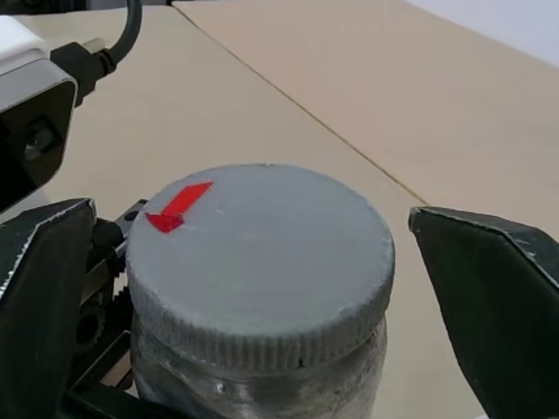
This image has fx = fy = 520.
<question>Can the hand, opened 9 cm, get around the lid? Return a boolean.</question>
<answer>True</answer>
